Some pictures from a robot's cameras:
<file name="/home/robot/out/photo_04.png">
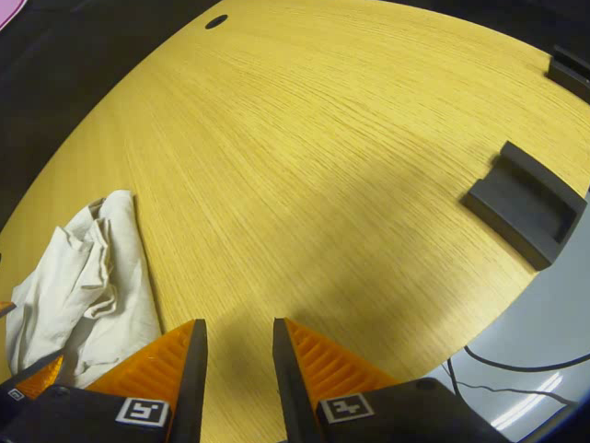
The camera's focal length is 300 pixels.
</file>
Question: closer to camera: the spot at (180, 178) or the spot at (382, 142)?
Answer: The spot at (382, 142)

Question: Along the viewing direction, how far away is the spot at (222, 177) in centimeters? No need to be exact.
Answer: 28 cm

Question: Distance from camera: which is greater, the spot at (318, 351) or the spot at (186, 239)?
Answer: The spot at (186, 239)

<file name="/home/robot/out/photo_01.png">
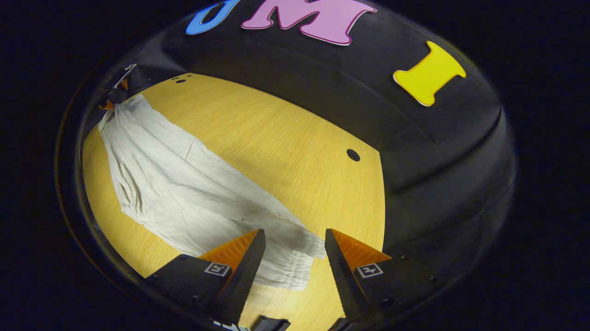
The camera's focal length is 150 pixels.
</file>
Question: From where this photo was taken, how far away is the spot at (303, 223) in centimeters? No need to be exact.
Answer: 26 cm

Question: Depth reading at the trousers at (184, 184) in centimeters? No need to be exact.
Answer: 21 cm

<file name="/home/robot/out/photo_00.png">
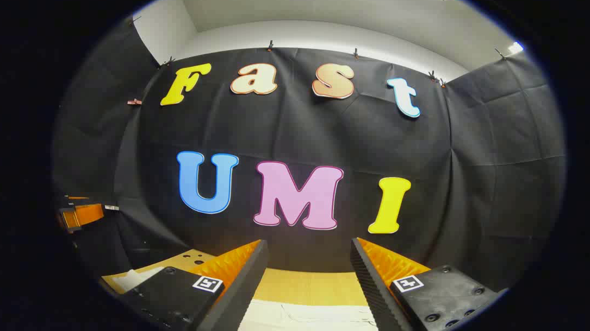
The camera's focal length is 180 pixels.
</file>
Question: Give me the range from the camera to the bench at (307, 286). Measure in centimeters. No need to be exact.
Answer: 61 cm

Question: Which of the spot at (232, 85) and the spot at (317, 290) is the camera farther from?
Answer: The spot at (232, 85)

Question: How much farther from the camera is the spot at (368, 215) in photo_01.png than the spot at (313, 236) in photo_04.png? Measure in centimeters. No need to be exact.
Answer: 13 cm

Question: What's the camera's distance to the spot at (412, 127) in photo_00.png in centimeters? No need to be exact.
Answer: 73 cm

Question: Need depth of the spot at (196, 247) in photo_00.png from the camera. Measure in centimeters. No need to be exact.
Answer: 72 cm

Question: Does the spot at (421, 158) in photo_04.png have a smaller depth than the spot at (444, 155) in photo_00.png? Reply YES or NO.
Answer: YES

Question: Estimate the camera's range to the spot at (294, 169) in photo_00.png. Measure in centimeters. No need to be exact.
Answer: 73 cm

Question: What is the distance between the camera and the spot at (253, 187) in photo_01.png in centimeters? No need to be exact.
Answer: 26 cm

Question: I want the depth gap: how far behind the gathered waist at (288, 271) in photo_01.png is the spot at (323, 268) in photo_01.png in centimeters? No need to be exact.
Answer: 3 cm

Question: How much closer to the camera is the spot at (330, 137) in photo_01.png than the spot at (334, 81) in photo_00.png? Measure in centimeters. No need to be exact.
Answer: 28 cm

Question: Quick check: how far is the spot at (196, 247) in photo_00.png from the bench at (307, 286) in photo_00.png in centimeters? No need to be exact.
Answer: 60 cm

